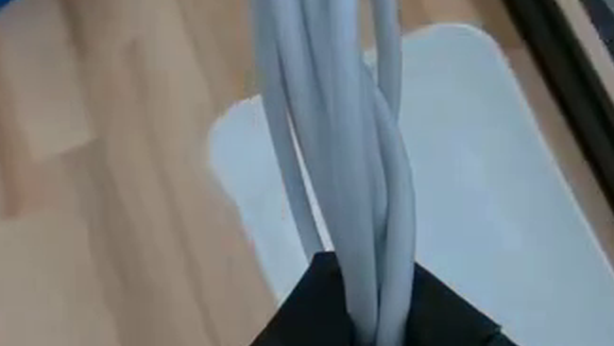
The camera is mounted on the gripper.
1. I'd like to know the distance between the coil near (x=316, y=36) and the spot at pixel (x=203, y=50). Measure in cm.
29.2 cm
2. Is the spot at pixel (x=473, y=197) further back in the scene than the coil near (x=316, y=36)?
yes
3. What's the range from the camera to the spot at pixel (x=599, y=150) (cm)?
34.6 cm
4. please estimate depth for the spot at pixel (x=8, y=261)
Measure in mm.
351 mm
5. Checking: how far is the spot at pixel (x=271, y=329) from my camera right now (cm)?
7.5 cm
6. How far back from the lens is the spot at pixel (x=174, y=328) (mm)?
336 mm
